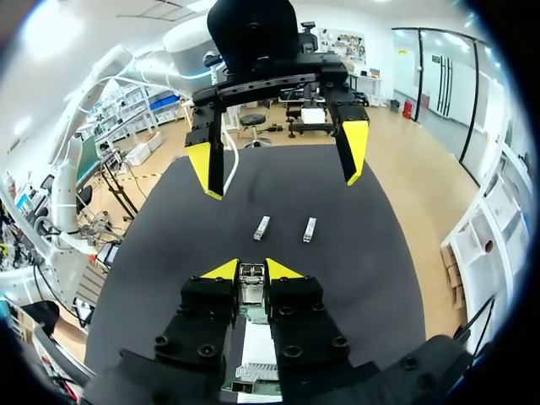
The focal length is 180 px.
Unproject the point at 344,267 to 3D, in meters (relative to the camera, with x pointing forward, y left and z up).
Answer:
(0.269, -0.152, -0.124)

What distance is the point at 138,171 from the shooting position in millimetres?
2312

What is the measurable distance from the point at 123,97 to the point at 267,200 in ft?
17.76

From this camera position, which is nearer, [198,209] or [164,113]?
[198,209]

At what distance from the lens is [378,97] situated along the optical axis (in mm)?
3092

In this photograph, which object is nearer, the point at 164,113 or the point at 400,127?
the point at 400,127

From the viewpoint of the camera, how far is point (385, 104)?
125.49 inches

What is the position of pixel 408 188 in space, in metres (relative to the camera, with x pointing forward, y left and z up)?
(1.320, -1.520, 0.078)

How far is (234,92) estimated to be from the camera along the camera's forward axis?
0.445ft

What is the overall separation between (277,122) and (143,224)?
271.2cm

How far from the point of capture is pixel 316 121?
2160 mm

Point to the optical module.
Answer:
[251,279]

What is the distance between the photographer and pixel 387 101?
10.385 feet

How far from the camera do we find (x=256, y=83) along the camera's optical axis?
12.8 centimetres

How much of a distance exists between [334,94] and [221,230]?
32.8 cm

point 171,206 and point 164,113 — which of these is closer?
point 171,206

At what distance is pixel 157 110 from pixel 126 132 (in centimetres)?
146.5

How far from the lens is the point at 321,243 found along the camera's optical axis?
1.024 feet
